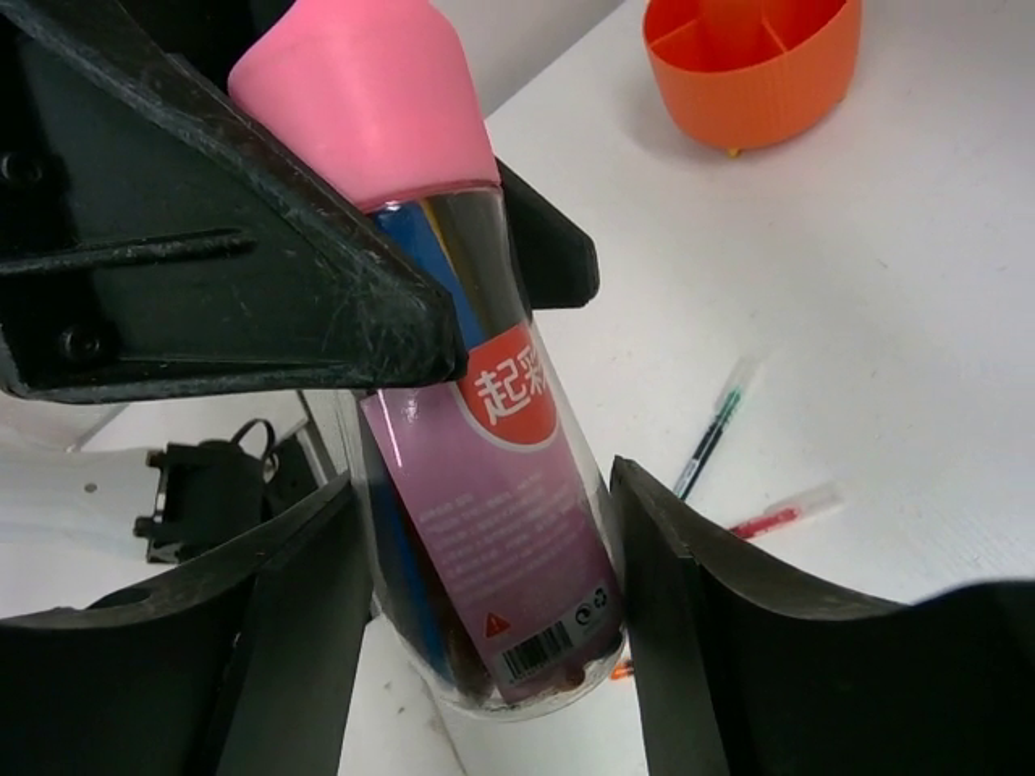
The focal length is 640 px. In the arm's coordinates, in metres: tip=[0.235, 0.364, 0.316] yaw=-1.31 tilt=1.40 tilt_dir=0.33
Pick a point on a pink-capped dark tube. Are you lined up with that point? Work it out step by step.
Pink-capped dark tube: at (497, 573)
Where the gripper would land if lowered vertically: (498, 475)
Gap right in the picture ≈ 0.011 m
Gap up in the picture ≈ -0.029 m
Picture right, in the arm's axes = (cos(yaw), sin(yaw)) = (cos(-1.31), sin(-1.31)) = (0.258, -0.966)
Picture up, in the arm's axes = (-sin(yaw), cos(yaw)) = (0.966, 0.258)
Move = gap right * picture right + gap up * picture up = 0.011 * (0.258, -0.966) + (-0.029) * (0.966, 0.258) = (-0.025, -0.018) m
Goal = tip + move = (0.235, 0.364) + (-0.025, -0.018) = (0.210, 0.346) m
Length of the move = sqrt((-0.025)^2 + (-0.018)^2) = 0.031 m
Lined up (within 0.02 m)? 0.031 >= 0.02, so no
